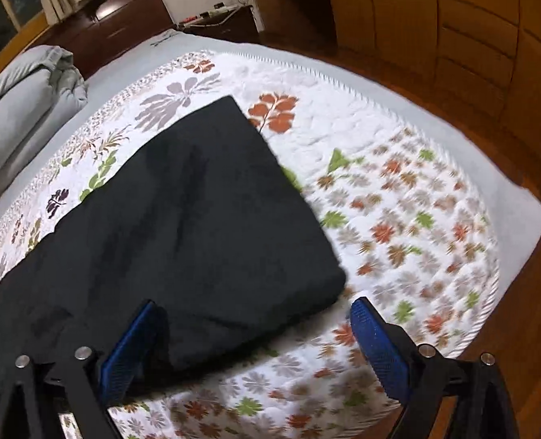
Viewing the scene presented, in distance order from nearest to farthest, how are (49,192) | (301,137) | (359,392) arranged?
(359,392) → (301,137) → (49,192)

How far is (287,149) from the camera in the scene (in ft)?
0.635

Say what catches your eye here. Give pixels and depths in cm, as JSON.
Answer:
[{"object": "pants", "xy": [194, 217], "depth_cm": 14.8}, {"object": "quilt", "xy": [416, 217], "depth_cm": 13.9}]

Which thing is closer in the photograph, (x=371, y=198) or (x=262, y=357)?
(x=262, y=357)

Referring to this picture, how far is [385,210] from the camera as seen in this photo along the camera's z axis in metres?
0.144

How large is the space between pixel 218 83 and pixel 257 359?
0.353 metres

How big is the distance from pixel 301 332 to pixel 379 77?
1441mm

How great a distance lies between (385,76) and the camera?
107.7cm

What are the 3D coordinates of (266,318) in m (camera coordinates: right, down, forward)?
(-0.001, 0.045, 0.106)

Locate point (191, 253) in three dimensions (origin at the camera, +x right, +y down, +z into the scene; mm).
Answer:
(-45, 19, 136)

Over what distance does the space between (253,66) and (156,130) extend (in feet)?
0.600

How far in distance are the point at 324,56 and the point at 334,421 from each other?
1.823 m

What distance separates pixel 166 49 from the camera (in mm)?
757

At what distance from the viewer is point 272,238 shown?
0.126 metres

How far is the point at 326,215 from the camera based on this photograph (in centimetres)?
15.0

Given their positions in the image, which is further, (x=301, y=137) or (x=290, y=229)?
(x=301, y=137)

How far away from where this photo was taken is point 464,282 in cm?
11.4

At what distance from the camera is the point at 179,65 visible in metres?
0.486
